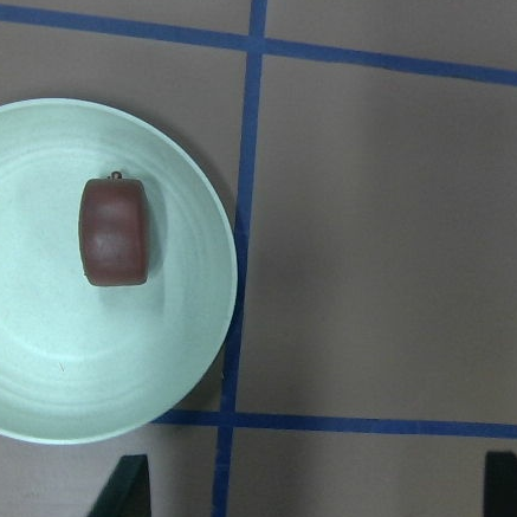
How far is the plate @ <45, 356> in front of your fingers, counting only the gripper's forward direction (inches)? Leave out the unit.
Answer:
7
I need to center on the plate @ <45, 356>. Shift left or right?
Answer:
left
